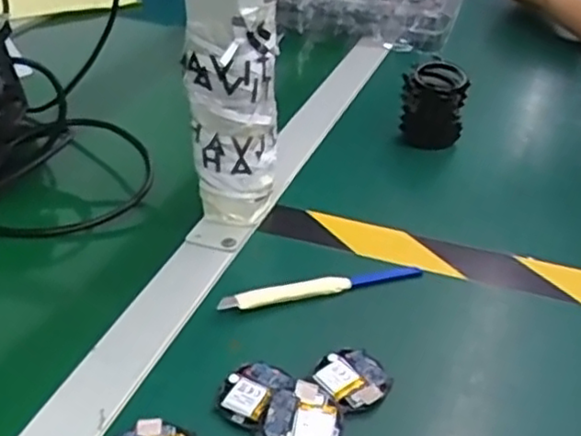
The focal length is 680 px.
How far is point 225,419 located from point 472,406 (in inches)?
5.50

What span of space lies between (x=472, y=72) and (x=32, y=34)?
58.8cm

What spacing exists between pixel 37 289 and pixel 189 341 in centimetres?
34.8

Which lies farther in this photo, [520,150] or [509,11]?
[509,11]

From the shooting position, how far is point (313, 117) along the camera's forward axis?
0.984 metres

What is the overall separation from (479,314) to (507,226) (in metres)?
0.284

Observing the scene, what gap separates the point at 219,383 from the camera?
388 mm

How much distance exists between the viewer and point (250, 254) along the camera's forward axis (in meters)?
0.500

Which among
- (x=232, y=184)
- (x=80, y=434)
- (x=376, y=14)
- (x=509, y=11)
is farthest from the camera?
(x=509, y=11)

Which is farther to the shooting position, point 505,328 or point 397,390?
point 505,328

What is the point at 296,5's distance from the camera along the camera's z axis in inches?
33.53

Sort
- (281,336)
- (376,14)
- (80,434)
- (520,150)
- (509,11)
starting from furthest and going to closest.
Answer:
(509,11) > (376,14) > (520,150) > (281,336) > (80,434)

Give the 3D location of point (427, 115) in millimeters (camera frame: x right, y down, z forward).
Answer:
(125, -94, 617)

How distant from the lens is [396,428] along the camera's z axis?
0.365 meters

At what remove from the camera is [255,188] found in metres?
0.497

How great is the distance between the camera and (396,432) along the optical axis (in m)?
0.363

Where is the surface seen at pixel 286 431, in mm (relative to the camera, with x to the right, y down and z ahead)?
(-2, 112, 356)

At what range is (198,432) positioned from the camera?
14.23 inches

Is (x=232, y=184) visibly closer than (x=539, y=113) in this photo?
Yes

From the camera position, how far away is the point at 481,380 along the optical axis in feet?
1.305

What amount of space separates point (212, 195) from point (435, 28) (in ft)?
1.476

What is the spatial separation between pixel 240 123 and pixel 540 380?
25.4 cm

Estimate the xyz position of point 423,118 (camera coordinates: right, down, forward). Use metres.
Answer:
(0.122, -0.092, 0.620)
